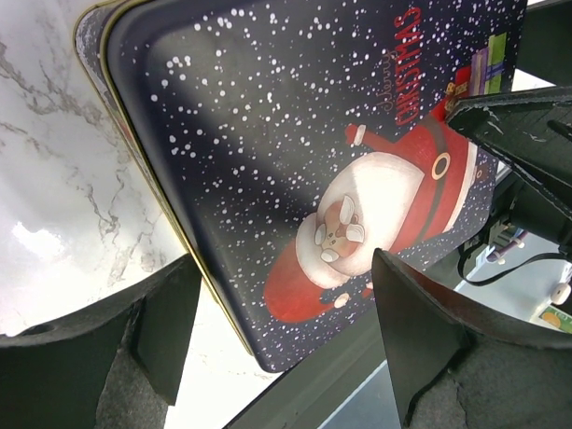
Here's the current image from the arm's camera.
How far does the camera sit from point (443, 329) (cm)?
7.9
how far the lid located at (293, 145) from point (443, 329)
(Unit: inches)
2.9
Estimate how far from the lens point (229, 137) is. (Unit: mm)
108
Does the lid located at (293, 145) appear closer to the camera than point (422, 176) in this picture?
yes
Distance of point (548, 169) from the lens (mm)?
146
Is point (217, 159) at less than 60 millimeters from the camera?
no
